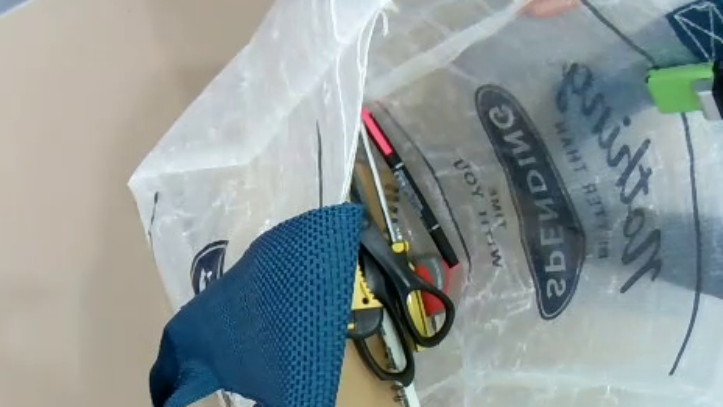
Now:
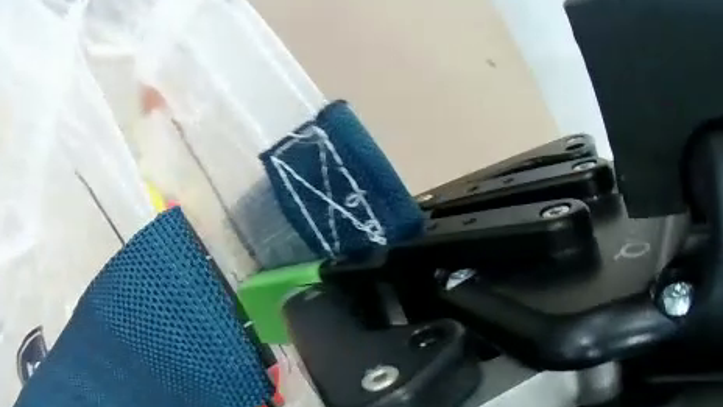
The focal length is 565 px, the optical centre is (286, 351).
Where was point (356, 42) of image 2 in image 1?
out of view
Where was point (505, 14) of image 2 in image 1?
out of view
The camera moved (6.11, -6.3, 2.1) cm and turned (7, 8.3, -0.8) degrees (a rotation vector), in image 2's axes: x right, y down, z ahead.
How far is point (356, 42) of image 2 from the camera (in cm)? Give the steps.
Same point in image 1: out of view, so can't triangulate
Depth ≈ 46.9 cm
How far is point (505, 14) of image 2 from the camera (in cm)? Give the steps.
Same point in image 1: out of view, so can't triangulate
Depth ≈ 57.4 cm
